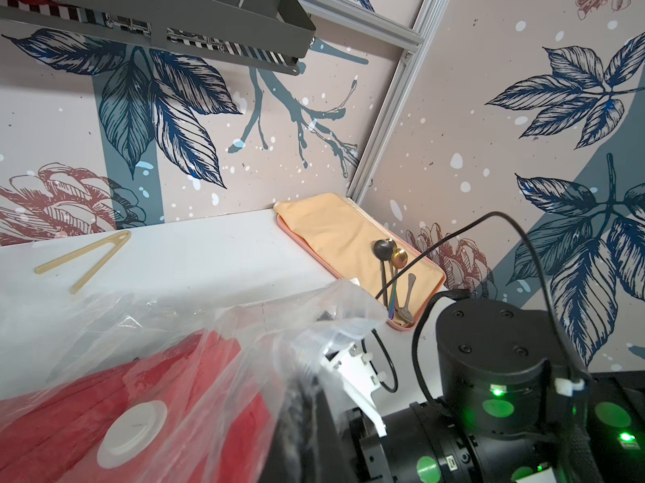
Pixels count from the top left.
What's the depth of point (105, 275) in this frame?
0.410 meters
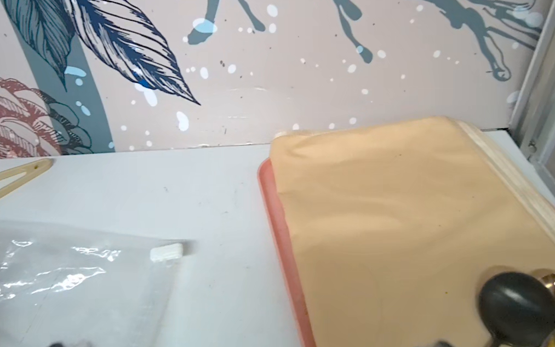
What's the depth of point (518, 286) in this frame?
0.312 meters
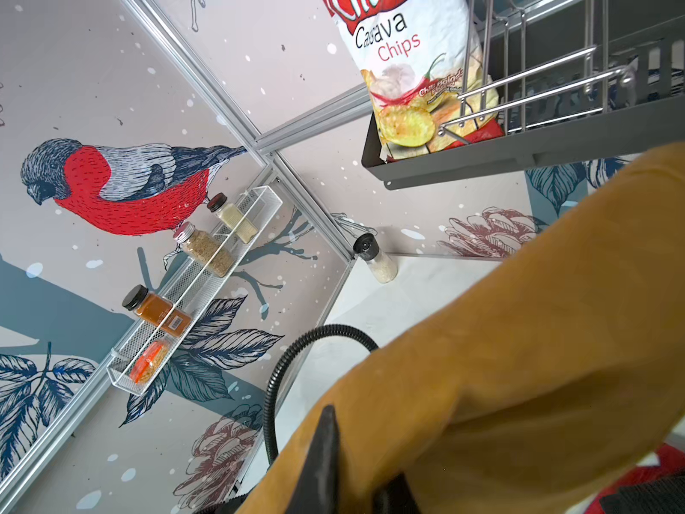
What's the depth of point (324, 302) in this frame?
0.946 meters
